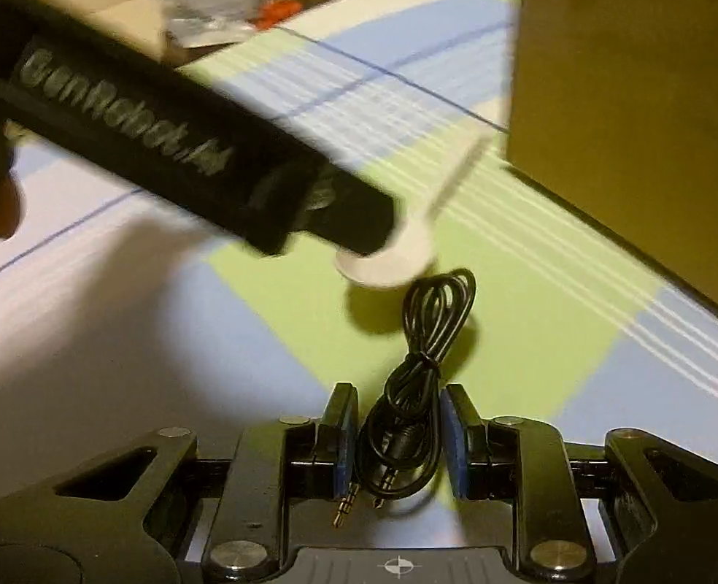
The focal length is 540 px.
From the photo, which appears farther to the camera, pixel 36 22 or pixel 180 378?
pixel 180 378

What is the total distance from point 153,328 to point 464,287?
0.376 ft

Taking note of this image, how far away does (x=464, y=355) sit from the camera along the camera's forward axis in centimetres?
18.2

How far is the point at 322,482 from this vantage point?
9.2cm

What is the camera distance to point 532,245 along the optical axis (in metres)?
0.216

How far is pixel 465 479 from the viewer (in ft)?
0.316

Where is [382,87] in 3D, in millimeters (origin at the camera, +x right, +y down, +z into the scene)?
(13, -121, 309)

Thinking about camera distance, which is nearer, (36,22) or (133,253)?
(36,22)

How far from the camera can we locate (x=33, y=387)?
179 mm

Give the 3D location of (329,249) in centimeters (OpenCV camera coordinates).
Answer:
(-1.2, -1.7, 22.0)

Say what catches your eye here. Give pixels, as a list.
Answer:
- coiled cable (407, 404)
- spoon (400, 258)

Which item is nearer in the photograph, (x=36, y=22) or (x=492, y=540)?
(x=36, y=22)

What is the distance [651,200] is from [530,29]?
0.272ft

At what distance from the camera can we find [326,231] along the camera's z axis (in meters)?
0.117

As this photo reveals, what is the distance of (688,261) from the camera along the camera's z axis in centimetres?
18.6

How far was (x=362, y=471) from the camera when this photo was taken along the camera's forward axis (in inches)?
5.33

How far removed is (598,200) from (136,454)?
19.7 cm
